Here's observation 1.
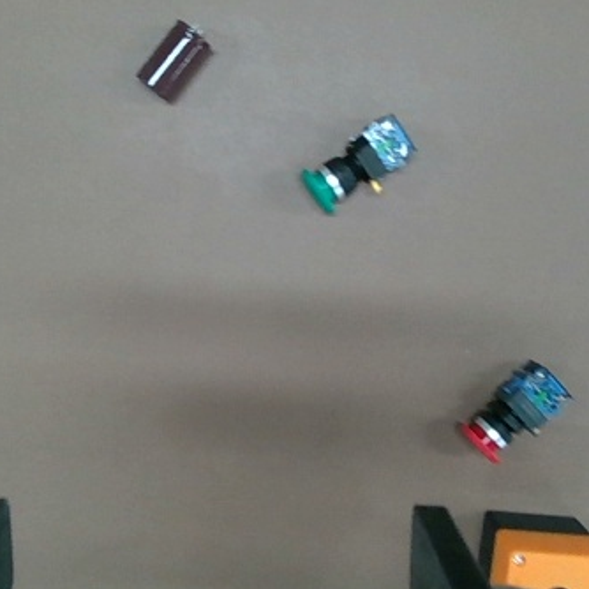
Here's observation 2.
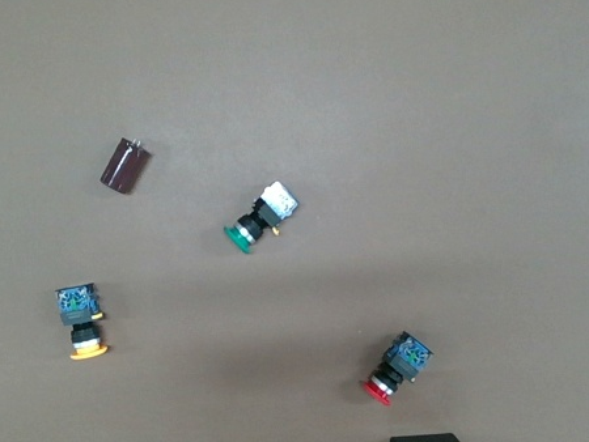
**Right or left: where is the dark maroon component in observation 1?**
left

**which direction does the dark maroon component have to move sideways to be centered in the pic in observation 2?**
right

